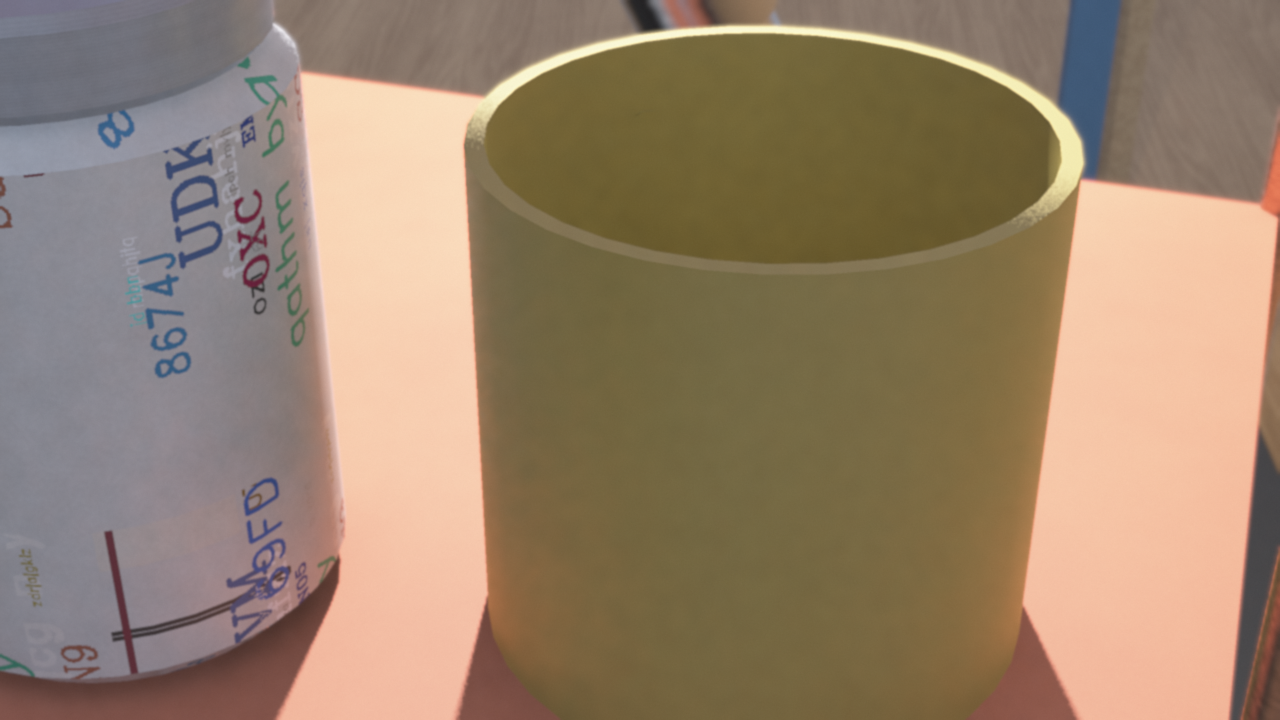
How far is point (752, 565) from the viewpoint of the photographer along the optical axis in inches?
9.83

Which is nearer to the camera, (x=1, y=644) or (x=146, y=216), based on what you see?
(x=146, y=216)

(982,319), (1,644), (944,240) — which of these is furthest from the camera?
(944,240)

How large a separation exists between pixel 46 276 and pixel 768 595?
109mm

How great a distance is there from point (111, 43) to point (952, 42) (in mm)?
3911

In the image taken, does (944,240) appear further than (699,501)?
Yes

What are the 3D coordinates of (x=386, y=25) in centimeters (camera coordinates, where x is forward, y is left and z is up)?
(410.5, 58.3, 76.9)

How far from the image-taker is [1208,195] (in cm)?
331.9

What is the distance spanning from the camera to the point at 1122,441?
13.78 inches

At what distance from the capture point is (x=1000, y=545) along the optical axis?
0.879 ft

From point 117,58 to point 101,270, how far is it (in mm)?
30

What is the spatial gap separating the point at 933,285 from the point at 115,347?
11.5 cm

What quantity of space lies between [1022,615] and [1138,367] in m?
0.092

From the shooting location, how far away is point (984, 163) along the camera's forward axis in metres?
0.291

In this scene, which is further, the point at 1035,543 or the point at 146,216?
the point at 1035,543

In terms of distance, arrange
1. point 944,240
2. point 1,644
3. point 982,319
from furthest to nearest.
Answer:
1. point 944,240
2. point 1,644
3. point 982,319

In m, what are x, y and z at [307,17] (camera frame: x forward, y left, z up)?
(4.152, 0.773, 0.797)

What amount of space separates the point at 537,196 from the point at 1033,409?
8.9cm

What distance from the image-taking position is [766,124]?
31.1 cm

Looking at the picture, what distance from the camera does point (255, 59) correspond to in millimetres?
262

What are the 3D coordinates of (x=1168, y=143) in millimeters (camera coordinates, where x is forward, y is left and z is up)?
(3526, -1044, 428)

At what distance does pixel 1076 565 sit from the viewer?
315mm

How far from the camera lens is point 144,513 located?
0.878ft
